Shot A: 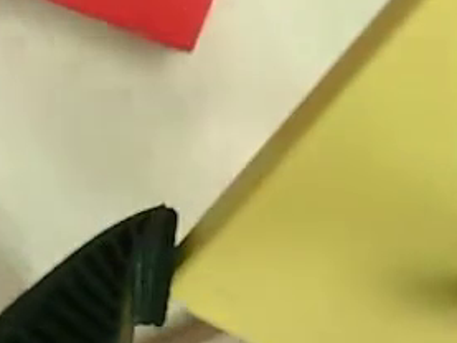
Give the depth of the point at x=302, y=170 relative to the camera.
10.7cm

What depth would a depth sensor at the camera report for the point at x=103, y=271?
10.6cm

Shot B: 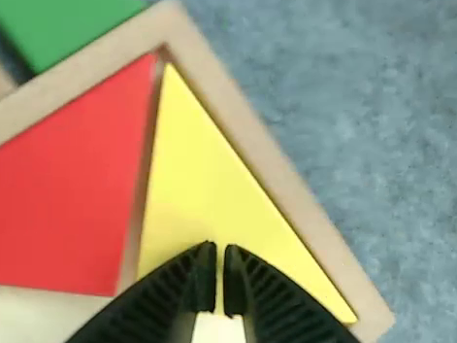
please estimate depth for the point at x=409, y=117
15.4cm

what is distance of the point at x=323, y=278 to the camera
13.7cm

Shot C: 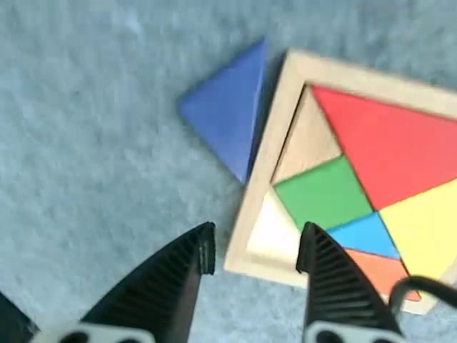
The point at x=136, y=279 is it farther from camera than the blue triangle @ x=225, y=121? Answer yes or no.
no

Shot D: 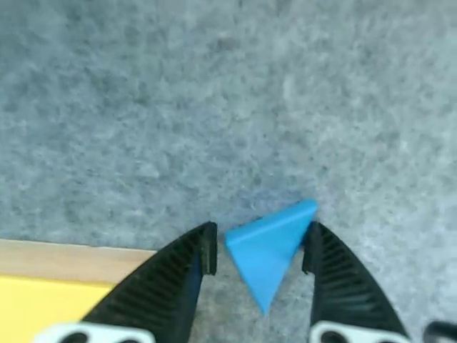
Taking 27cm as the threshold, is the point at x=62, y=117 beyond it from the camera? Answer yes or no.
no

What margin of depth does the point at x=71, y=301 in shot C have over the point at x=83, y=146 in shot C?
5.8cm

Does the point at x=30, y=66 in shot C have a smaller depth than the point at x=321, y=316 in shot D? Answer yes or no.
no

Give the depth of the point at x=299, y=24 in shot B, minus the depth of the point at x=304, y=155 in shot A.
3.7cm

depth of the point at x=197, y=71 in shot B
12.6cm

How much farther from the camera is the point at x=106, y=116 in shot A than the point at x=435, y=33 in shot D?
4.4cm

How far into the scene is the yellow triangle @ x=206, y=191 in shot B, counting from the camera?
12.7cm

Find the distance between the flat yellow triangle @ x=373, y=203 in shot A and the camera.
10.7cm

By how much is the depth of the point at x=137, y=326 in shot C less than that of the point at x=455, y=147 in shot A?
2.4cm

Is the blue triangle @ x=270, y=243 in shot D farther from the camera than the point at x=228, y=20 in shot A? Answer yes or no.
no

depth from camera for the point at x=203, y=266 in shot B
11.2cm

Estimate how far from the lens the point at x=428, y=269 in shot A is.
11.0cm

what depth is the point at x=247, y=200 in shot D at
11.5cm

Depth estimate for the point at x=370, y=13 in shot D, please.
9.7cm

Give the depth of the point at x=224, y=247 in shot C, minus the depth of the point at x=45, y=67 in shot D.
7.7cm

